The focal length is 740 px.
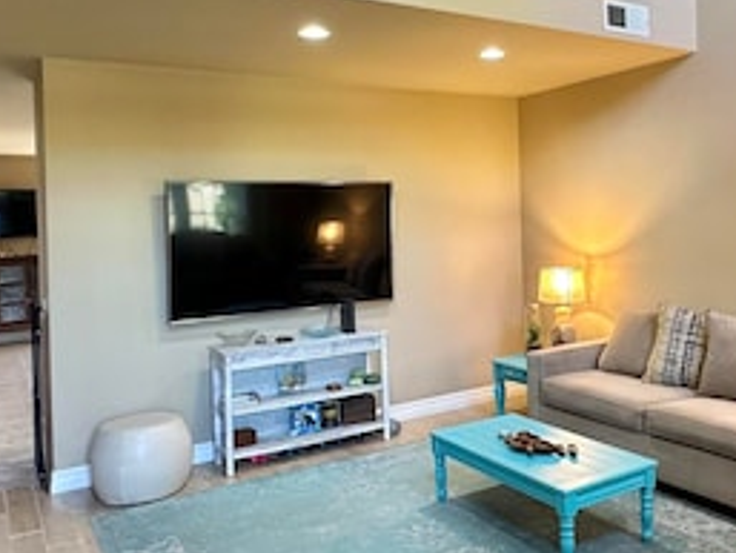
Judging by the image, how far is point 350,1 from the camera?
126 inches

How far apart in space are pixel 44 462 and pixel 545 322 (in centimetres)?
335

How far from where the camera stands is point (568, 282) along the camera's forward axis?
5.00m

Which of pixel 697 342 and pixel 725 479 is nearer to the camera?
pixel 725 479

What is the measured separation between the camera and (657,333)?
4.27 meters

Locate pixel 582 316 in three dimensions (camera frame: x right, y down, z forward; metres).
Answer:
(1.62, 0.28, 5.26)

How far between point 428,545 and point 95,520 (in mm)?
1742

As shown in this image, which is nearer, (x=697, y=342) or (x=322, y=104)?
(x=697, y=342)

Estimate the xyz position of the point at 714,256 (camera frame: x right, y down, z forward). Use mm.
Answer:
(2131, -124, 4177)

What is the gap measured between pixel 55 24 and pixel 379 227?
2354mm

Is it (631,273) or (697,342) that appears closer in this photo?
(697,342)

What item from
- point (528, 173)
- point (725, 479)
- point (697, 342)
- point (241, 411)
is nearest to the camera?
point (725, 479)

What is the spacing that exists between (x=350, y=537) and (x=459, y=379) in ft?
7.82

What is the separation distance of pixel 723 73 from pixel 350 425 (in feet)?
10.7

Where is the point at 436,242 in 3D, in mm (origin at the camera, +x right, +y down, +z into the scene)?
(577, -279, 5568)

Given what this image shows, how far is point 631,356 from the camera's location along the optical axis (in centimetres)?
436

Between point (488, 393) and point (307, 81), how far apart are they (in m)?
2.73

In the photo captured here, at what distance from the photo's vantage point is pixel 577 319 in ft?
17.4

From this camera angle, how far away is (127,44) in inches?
160

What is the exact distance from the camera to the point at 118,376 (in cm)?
470

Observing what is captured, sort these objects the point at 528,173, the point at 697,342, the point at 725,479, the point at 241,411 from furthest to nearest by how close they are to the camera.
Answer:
the point at 528,173
the point at 241,411
the point at 697,342
the point at 725,479

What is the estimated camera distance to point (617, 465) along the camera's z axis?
10.1 ft

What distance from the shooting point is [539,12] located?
3.57m
